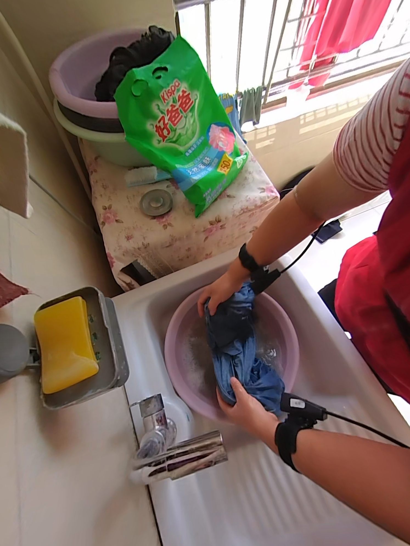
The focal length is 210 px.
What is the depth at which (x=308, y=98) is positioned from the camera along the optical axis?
1.057 meters

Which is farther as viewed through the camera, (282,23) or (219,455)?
(282,23)

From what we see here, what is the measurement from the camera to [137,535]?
326mm

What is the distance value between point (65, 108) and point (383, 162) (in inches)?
24.64

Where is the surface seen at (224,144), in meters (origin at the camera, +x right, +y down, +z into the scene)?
(0.046, -0.309, 0.505)

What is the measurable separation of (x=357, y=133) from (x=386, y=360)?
414mm

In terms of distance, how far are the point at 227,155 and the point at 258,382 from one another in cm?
52.0

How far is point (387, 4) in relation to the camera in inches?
30.56

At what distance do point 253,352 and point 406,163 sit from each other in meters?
0.452

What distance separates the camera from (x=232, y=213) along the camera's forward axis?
0.525 meters

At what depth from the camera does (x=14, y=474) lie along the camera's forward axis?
197mm

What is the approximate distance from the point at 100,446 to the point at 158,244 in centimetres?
38.5

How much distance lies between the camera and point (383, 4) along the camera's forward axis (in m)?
0.768

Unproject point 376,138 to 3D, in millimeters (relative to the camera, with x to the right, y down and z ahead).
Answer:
(183, -144, 224)

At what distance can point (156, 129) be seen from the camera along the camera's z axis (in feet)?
1.533

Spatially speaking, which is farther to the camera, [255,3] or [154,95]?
[255,3]

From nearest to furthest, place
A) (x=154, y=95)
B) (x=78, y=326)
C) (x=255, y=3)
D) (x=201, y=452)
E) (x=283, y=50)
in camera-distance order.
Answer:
(x=201, y=452) → (x=78, y=326) → (x=154, y=95) → (x=255, y=3) → (x=283, y=50)

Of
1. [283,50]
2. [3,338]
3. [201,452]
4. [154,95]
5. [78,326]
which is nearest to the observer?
[3,338]

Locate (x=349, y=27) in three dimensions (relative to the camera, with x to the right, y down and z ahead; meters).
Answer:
(0.538, -0.916, 0.784)

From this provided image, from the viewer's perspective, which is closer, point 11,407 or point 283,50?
point 11,407

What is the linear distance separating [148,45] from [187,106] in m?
0.198

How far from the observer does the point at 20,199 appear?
0.196 m

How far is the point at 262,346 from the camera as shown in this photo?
0.621 metres
